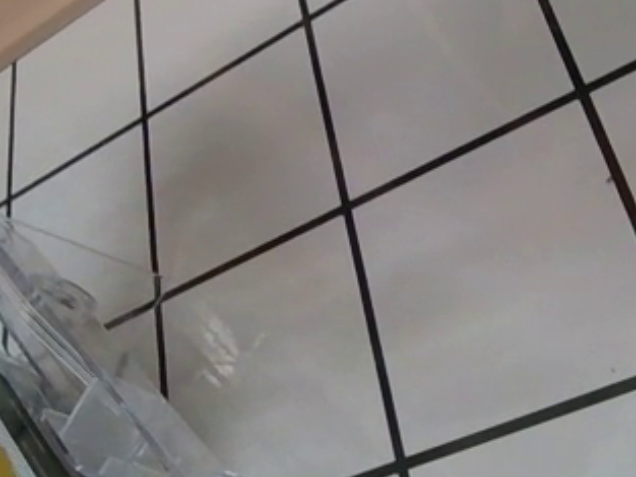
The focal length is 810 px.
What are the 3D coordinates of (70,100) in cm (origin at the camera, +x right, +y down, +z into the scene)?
(-13.5, -7.6, 44.8)

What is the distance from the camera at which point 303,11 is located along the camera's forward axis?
0.366 m

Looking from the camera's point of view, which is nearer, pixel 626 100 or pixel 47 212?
pixel 626 100

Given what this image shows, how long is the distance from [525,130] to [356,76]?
0.277 ft

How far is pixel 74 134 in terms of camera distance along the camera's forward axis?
43.5 centimetres

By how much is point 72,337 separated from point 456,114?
0.512 feet

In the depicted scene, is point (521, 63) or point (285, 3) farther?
point (285, 3)

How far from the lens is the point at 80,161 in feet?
1.399

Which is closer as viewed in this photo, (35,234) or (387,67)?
(387,67)

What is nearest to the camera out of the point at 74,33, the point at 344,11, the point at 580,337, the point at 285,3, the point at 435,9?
the point at 580,337

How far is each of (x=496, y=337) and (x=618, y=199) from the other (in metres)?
0.060

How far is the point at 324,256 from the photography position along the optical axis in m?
0.314

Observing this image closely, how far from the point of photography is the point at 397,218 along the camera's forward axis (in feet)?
0.984

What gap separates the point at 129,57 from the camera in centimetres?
43.0

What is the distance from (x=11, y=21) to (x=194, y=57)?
176 millimetres

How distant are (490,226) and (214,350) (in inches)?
4.93

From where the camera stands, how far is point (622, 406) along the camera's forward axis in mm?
232

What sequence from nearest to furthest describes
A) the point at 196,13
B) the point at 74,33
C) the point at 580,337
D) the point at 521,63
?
the point at 580,337 < the point at 521,63 < the point at 196,13 < the point at 74,33

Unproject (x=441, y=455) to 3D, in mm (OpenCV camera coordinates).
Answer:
(40, 70, 261)

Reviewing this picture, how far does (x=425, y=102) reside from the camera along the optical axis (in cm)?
30.9

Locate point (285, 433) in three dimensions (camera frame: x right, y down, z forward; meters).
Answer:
(-0.011, 0.070, 0.299)

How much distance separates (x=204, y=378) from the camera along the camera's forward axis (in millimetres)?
330

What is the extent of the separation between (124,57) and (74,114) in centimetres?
4.2
